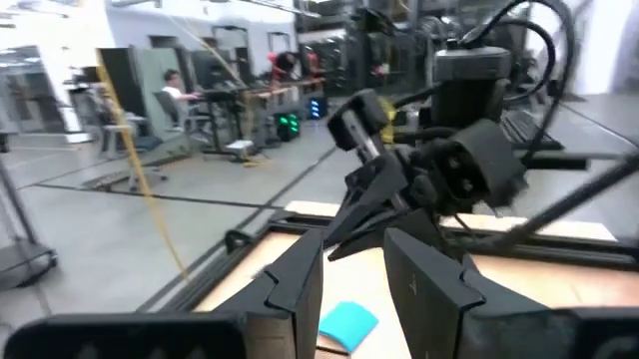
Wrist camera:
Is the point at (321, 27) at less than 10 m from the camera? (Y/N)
Y

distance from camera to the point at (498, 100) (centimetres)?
28.6

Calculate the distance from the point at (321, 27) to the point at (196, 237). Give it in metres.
4.365

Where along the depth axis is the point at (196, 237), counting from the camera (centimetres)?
254.6

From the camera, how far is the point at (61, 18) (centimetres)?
487.0

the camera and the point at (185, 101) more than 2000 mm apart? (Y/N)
Y

